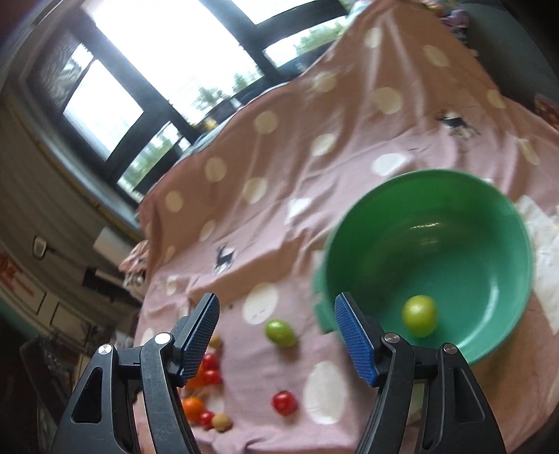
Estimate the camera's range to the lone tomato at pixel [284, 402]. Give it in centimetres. 18.7
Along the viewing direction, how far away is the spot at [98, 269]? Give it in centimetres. 110.3
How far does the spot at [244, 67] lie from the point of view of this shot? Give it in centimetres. 93.5
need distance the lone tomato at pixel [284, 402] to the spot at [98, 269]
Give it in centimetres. 155.9
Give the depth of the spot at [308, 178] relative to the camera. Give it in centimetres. 44.7
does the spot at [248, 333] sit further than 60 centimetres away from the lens No.
